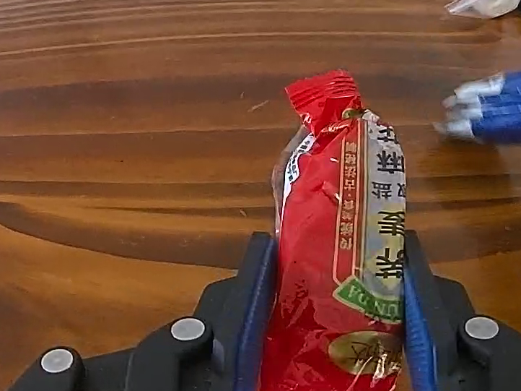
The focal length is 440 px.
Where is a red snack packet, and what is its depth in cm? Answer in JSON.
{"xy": [344, 270], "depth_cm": 10.6}
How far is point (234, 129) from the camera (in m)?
0.189
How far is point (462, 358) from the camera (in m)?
0.073
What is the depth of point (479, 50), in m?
0.248
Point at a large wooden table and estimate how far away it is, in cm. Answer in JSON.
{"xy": [120, 53], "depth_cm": 21.8}
